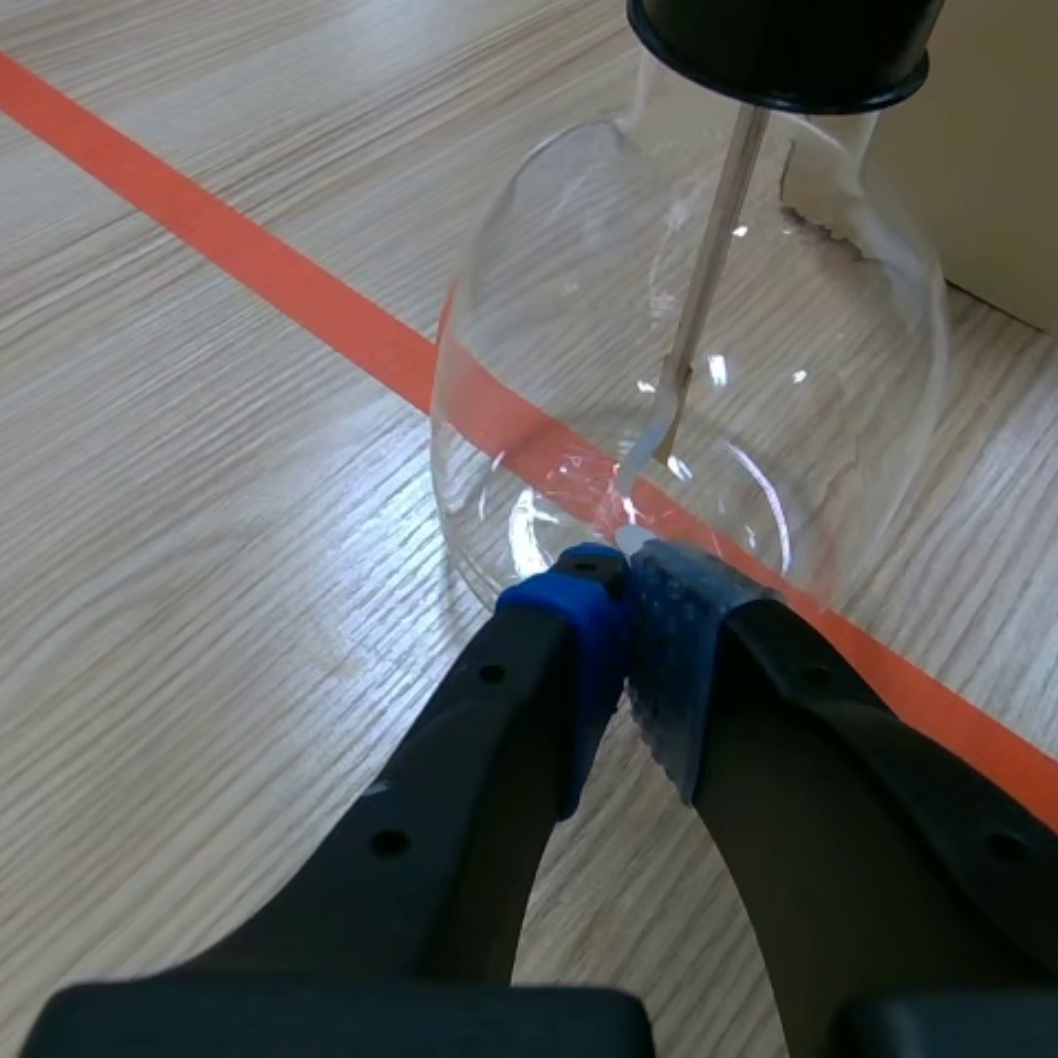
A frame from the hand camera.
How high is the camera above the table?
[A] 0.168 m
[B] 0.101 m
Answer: A
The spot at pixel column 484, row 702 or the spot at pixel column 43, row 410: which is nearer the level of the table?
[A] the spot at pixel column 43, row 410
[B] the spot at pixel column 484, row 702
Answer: A
